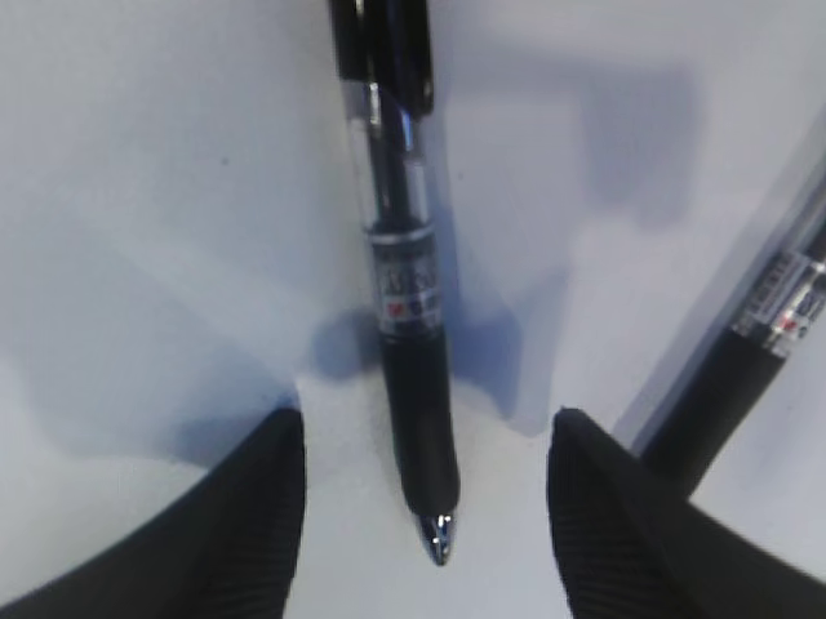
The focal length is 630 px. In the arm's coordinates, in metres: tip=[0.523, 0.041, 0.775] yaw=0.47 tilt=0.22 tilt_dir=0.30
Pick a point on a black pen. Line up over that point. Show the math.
Black pen: pixel (784, 302)
Where the gripper would land: (425, 455)
Offset right in the picture ≈ 0.070 m
Offset up in the picture ≈ 0.026 m
Picture right, in the arm's axes = (cos(yaw), sin(yaw)) = (cos(0.47), sin(0.47)) = (0.892, 0.453)
Picture up, in the arm's axes = (-sin(yaw), cos(yaw)) = (-0.453, 0.892)
Move = offset right · picture right + offset up · picture up = 0.070 · (0.892, 0.453) + 0.026 · (-0.453, 0.892) = (0.051, 0.055) m
Goal = tip + move = (0.523, 0.041) + (0.051, 0.055) = (0.574, 0.096) m
Length of the move = √(0.051² + 0.055²) = 0.075 m
Lined up already (within 0.02 m)? 0.075 ≥ 0.02, so no
